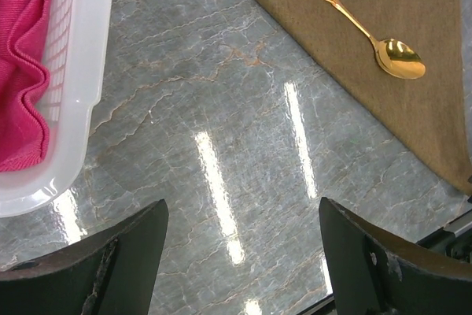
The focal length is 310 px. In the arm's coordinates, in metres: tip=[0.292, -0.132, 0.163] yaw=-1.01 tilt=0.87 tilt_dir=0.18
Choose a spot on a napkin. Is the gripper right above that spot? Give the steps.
Napkin: pixel (415, 10)
Spot straight below the gripper: (177, 174)
Gap right in the picture ≈ 0.310 m
Gap up in the picture ≈ 0.198 m
Picture right, in the arm's axes = (cos(yaw), sin(yaw)) = (cos(-1.01), sin(-1.01)) = (0.532, -0.847)
Picture up, in the arm's axes = (-sin(yaw), cos(yaw)) = (0.847, 0.532)
Move = gap right × picture right + gap up × picture up = 0.310 × (0.532, -0.847) + 0.198 × (0.847, 0.532) = (0.333, -0.157) m
New position = tip + move = (0.292, -0.132) + (0.333, -0.157) = (0.625, -0.289) m
Length of the move = √(0.333² + (-0.157)²) = 0.368 m
Lined up (within 0.02 m)? 0.368 ≥ 0.02, so no
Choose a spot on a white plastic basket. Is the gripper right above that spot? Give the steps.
White plastic basket: pixel (76, 43)
Spot straight below the gripper: (177, 174)
Gap right in the picture ≈ -0.072 m
Gap up in the picture ≈ 0.082 m
Picture right, in the arm's axes = (cos(yaw), sin(yaw)) = (cos(-1.01), sin(-1.01)) = (0.532, -0.847)
Picture up, in the arm's axes = (-sin(yaw), cos(yaw)) = (0.847, 0.532)
Move = gap right × picture right + gap up × picture up = -0.072 × (0.532, -0.847) + 0.082 × (0.847, 0.532) = (0.031, 0.105) m
New position = tip + move = (0.292, -0.132) + (0.031, 0.105) = (0.323, -0.027) m
Length of the move = √(0.031² + 0.105²) = 0.109 m
Lined up (within 0.02 m)? 0.109 ≥ 0.02, so no
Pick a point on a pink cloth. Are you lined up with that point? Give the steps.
Pink cloth: pixel (20, 18)
Spot straight below the gripper: (177, 174)
Gap right in the picture ≈ -0.108 m
Gap up in the picture ≈ 0.112 m
Picture right, in the arm's axes = (cos(yaw), sin(yaw)) = (cos(-1.01), sin(-1.01)) = (0.532, -0.847)
Picture up, in the arm's axes = (-sin(yaw), cos(yaw)) = (0.847, 0.532)
Move = gap right × picture right + gap up × picture up = -0.108 × (0.532, -0.847) + 0.112 × (0.847, 0.532) = (0.037, 0.151) m
New position = tip + move = (0.292, -0.132) + (0.037, 0.151) = (0.329, 0.019) m
Length of the move = √(0.037² + 0.151²) = 0.155 m
Lined up (within 0.02 m)? 0.155 ≥ 0.02, so no
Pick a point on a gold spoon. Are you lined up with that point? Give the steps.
Gold spoon: pixel (396, 57)
Spot straight below the gripper: (177, 174)
Gap right in the picture ≈ 0.257 m
Gap up in the picture ≈ 0.129 m
Picture right, in the arm's axes = (cos(yaw), sin(yaw)) = (cos(-1.01), sin(-1.01)) = (0.532, -0.847)
Picture up, in the arm's axes = (-sin(yaw), cos(yaw)) = (0.847, 0.532)
Move = gap right × picture right + gap up × picture up = 0.257 × (0.532, -0.847) + 0.129 × (0.847, 0.532) = (0.246, -0.149) m
New position = tip + move = (0.292, -0.132) + (0.246, -0.149) = (0.538, -0.281) m
Length of the move = √(0.246² + (-0.149)²) = 0.288 m
Lined up (within 0.02 m)? 0.288 ≥ 0.02, so no
